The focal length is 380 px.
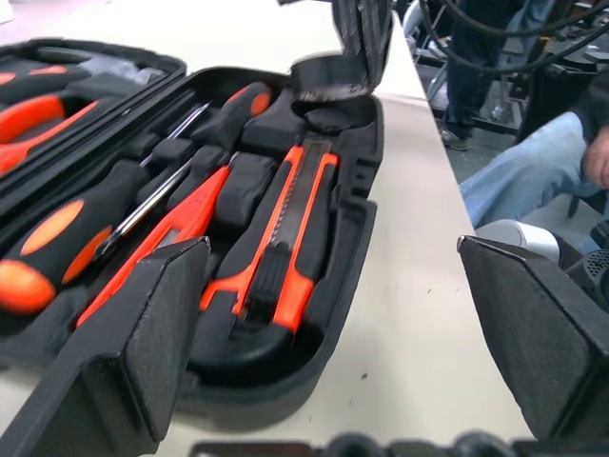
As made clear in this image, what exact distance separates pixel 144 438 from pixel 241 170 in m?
0.141

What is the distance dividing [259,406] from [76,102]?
0.764 ft

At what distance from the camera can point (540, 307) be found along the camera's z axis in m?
0.070

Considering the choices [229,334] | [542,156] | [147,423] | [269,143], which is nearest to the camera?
[147,423]

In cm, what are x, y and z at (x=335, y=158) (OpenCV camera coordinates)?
(1.8, -4.0, 20.9)

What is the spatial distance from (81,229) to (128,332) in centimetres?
10.9

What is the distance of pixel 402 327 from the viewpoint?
0.151 metres

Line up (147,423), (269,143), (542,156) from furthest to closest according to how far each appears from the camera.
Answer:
(542,156)
(269,143)
(147,423)

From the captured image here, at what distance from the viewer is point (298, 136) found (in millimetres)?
226

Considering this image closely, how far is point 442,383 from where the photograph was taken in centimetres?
13.4

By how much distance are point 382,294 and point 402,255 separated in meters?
0.029

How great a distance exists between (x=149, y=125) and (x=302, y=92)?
103 millimetres

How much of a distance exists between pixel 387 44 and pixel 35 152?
0.192 meters

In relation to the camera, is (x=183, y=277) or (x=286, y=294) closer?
(x=183, y=277)

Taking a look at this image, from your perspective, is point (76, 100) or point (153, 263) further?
point (76, 100)

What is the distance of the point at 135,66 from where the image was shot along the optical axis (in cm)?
28.9

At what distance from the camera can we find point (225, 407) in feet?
0.337

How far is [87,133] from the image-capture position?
194 mm

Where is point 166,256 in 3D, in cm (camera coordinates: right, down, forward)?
(-2.9, 0.6, 8.1)

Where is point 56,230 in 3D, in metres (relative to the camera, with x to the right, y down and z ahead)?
(-0.095, 0.001, 0.144)

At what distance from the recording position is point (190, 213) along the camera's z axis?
16.5 cm

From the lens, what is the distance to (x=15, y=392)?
123 mm

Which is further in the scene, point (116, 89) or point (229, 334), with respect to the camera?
point (116, 89)
